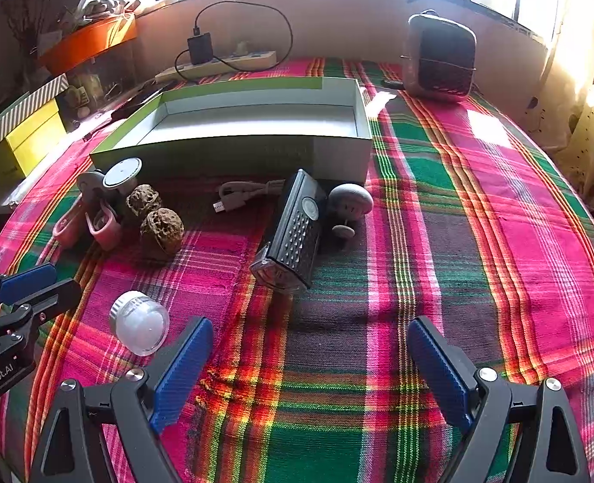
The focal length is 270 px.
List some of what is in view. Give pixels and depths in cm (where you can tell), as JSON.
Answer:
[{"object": "black flashlight", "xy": [295, 231], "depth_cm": 12.3}, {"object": "white cable", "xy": [245, 194]}, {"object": "grey mushroom-shaped knob", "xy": [350, 203], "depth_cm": 14.2}, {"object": "small white-capped clear jar", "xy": [140, 323]}, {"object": "small heater", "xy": [439, 61], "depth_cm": 26.0}, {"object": "empty green-and-white box", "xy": [245, 132]}]

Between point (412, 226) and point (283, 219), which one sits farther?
point (412, 226)

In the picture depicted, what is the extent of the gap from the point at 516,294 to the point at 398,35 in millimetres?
575

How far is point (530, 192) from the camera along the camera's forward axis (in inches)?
7.03

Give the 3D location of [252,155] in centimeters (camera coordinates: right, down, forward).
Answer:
(-3.1, -5.9, 17.4)

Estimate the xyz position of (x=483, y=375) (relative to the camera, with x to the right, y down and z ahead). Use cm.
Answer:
(5.8, 4.2, 6.0)

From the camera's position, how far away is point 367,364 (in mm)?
104

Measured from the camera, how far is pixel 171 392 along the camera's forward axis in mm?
67

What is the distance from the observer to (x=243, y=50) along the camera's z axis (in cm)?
42.8

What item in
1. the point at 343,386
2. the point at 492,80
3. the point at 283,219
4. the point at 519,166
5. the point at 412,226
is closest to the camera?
the point at 343,386

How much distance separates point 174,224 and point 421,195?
162 mm

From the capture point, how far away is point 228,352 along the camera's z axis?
0.110 m

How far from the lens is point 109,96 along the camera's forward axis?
443 mm

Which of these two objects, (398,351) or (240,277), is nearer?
(398,351)

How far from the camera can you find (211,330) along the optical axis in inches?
4.29

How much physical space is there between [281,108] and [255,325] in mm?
240

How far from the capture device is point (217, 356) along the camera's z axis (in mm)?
109

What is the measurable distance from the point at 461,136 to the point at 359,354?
267 mm
